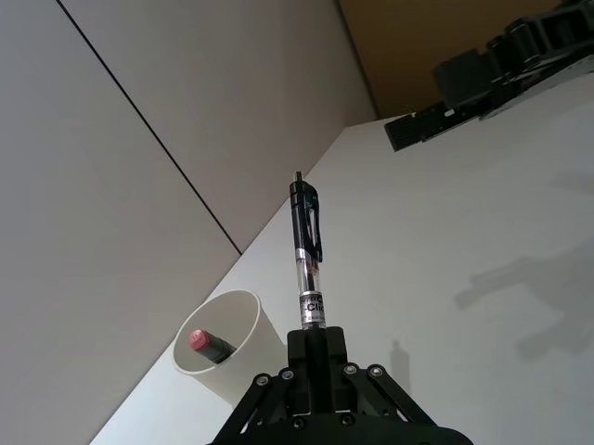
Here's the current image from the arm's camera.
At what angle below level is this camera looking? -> about 30 deg
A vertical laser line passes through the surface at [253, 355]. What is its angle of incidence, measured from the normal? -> about 86 deg
